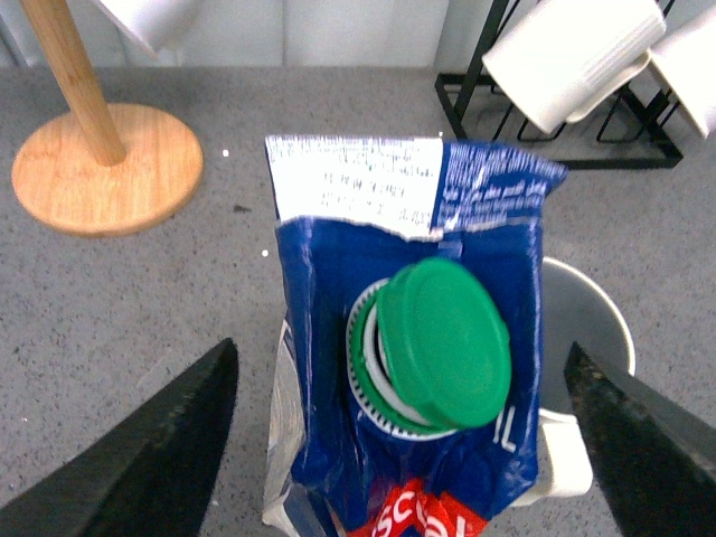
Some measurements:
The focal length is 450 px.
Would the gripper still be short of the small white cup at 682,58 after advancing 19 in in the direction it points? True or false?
False.
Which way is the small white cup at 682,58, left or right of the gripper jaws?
The answer is right.
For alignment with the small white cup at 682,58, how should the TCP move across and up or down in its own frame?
Shift 9.4 in to the right and 1.6 in up.
